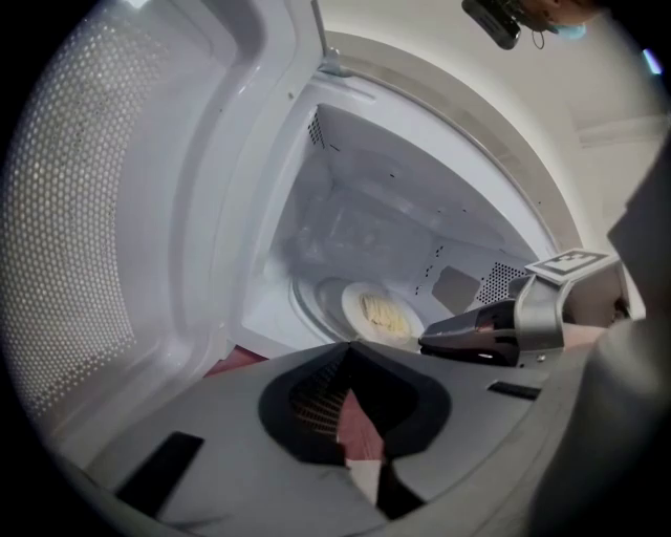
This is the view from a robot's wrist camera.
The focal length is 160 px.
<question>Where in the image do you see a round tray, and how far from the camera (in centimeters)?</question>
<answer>x=316, y=305, 17 centimeters</answer>
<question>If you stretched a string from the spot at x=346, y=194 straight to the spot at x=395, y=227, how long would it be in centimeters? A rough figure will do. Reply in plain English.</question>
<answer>The distance is about 13 centimeters.</answer>
